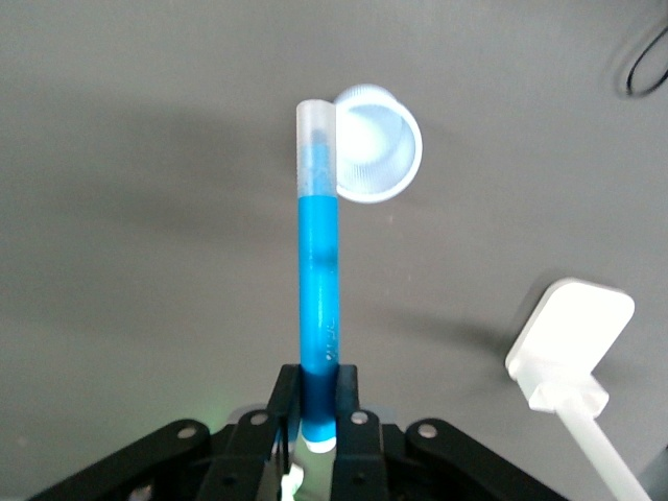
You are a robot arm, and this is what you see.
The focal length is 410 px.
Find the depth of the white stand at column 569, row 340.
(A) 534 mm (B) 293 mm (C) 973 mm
(A) 534 mm
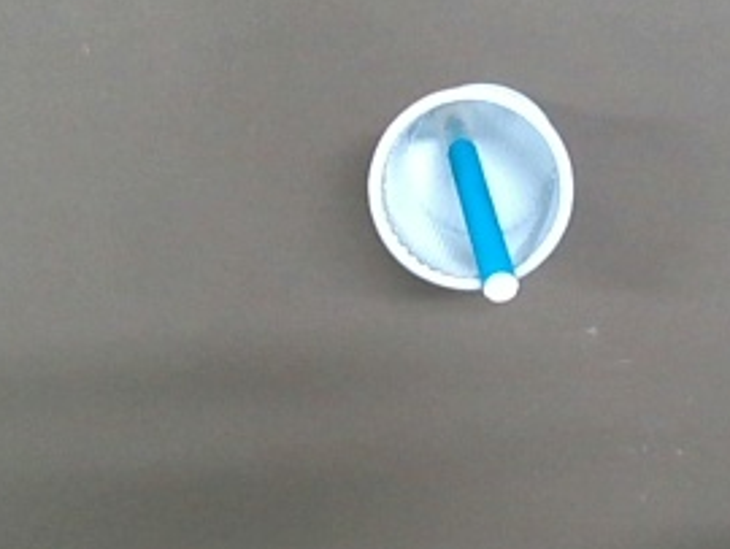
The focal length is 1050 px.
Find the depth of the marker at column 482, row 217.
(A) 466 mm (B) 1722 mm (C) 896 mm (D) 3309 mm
(A) 466 mm
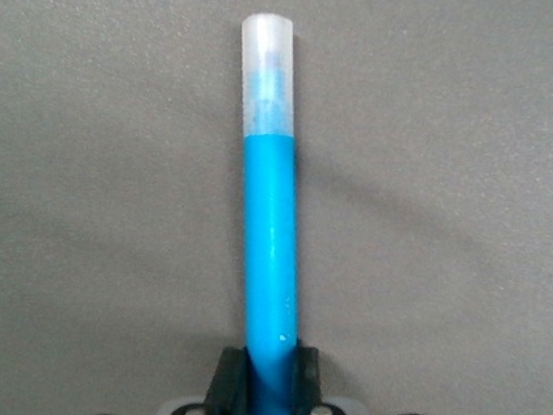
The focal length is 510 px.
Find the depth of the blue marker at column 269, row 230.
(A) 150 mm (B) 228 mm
(A) 150 mm
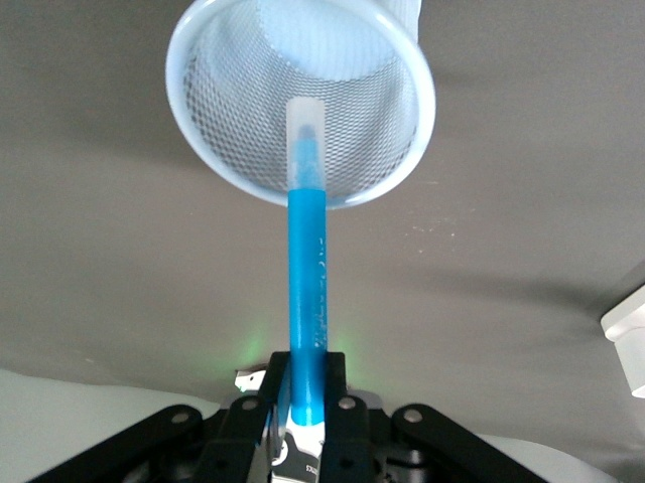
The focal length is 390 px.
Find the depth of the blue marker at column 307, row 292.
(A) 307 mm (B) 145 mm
(B) 145 mm
